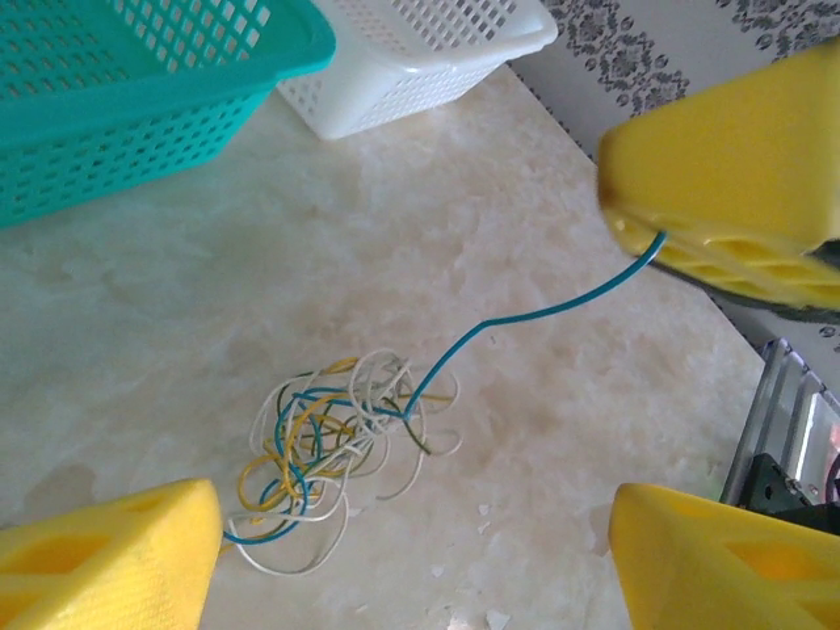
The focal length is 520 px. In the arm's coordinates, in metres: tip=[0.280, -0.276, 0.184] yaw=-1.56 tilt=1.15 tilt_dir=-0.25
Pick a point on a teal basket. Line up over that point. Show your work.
Teal basket: at (126, 92)
Going straight down, the gripper lands at: (213, 605)
Offset right in the picture ≈ -0.087 m
Offset up in the picture ≈ 0.147 m
Picture right, in the arm's axes = (cos(yaw), sin(yaw)) = (cos(-1.56), sin(-1.56)) = (0.011, -1.000)
Picture up, in the arm's axes = (-sin(yaw), cos(yaw)) = (1.000, 0.011)
Move = offset right × picture right + offset up × picture up = -0.087 × (0.011, -1.000) + 0.147 × (1.000, 0.011) = (0.146, 0.089) m
New position = tip + move = (0.280, -0.276) + (0.146, 0.089) = (0.426, -0.187) m
Distance to move = √(0.146² + 0.089²) = 0.171 m
Lined up already (within 0.02 m)? 0.171 ≥ 0.02, so no
